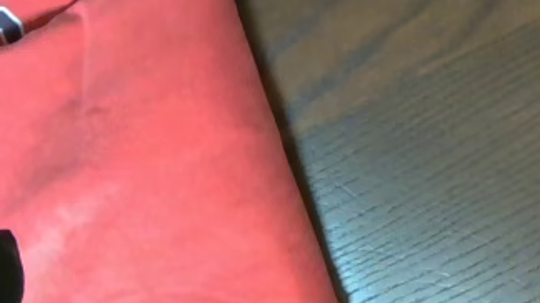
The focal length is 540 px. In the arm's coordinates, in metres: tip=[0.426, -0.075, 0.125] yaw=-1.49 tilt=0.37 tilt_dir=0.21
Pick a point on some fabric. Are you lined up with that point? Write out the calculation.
Fabric: pixel (82, 135)
Spot straight below the gripper: (300, 136)
Offset right in the image ~ -0.079 m
Offset up in the image ~ 0.005 m
Image right, in the arm's axes = (cos(yaw), sin(yaw)) = (cos(-1.49), sin(-1.49)) = (0.081, -0.997)
Image up, in the arm's axes = (-sin(yaw), cos(yaw)) = (0.997, 0.081)
Move = offset right * image right + offset up * image up = -0.079 * (0.081, -0.997) + 0.005 * (0.997, 0.081) = (-0.001, 0.079) m
New position = tip + move = (0.426, -0.075) + (-0.001, 0.079) = (0.425, 0.004) m
Distance to move = sqrt((-0.001)**2 + 0.079**2) = 0.079 m
Lined up (within 0.02 m)? 0.079 >= 0.02, so no
